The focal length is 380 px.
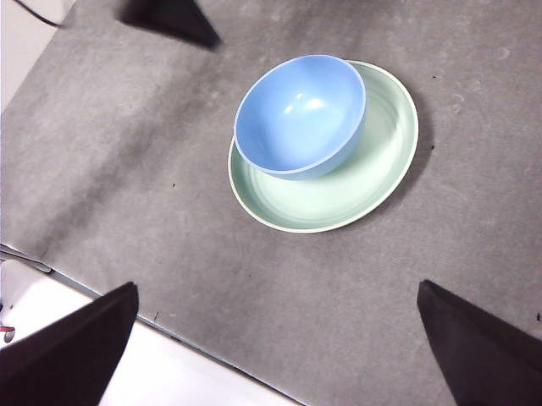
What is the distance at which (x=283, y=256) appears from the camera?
0.378m

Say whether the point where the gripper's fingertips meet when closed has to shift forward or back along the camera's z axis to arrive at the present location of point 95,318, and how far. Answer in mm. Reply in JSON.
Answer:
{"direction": "back", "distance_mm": 25}

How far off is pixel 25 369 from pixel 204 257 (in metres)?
0.341

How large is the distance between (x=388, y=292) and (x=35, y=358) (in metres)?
0.289

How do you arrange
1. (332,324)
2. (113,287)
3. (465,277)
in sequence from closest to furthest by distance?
(465,277)
(332,324)
(113,287)

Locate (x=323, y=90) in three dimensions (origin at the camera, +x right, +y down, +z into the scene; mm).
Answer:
(50, -120, 413)

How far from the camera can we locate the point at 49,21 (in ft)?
2.551

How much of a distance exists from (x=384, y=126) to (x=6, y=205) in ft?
1.891

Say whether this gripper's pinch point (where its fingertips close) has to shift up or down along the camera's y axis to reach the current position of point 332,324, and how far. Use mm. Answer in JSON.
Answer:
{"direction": "down", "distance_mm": 77}

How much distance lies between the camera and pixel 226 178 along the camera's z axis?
1.464ft

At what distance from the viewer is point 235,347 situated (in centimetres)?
36.0

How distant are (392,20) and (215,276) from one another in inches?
13.75

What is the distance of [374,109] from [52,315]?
448 millimetres

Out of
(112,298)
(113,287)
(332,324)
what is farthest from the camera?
(113,287)

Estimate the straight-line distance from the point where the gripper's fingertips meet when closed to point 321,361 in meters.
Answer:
0.231

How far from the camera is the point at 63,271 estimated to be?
489 millimetres

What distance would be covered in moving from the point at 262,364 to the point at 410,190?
0.208 metres

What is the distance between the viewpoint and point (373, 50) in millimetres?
435

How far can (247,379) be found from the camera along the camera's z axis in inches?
13.50

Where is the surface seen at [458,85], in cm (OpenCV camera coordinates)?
(17.7, -11.5, 37.6)

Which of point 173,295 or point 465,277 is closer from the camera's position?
point 465,277

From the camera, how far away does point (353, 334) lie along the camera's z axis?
323 mm

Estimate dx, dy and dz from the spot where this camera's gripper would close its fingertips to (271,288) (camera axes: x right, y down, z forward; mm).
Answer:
(-7, 54, 246)

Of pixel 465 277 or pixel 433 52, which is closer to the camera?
pixel 465 277

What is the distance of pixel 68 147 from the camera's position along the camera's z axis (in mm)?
592

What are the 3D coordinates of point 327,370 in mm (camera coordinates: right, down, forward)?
(41, 141, 320)
